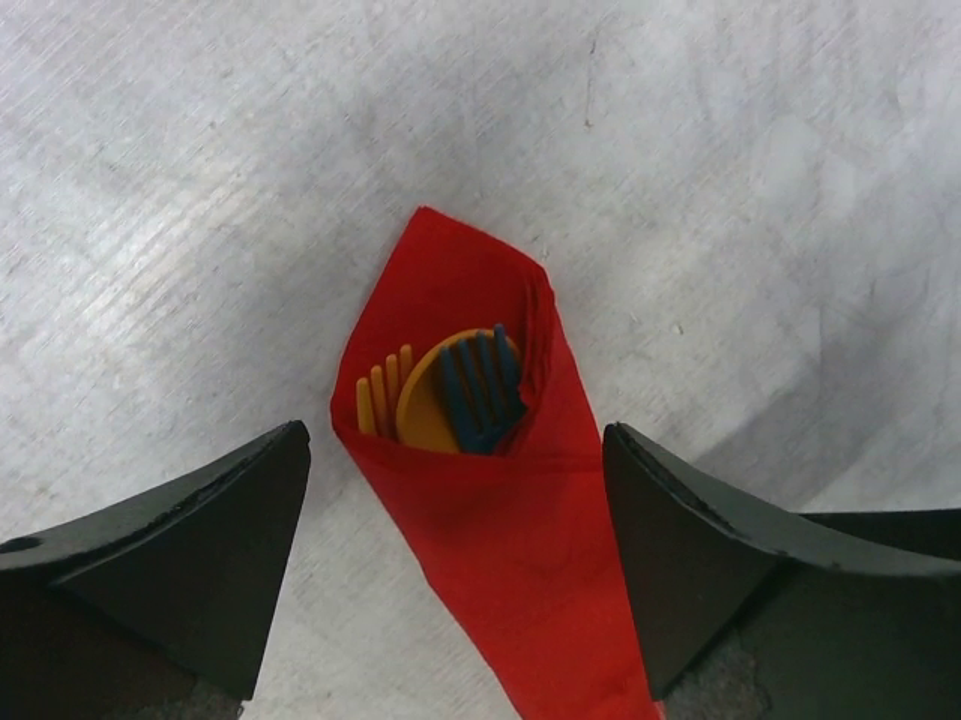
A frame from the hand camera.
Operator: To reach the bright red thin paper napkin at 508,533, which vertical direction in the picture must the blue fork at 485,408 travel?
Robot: down
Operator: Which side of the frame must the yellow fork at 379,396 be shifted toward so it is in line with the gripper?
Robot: right
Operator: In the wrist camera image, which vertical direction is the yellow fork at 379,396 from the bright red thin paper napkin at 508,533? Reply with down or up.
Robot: up
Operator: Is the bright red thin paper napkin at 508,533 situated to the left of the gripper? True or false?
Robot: false
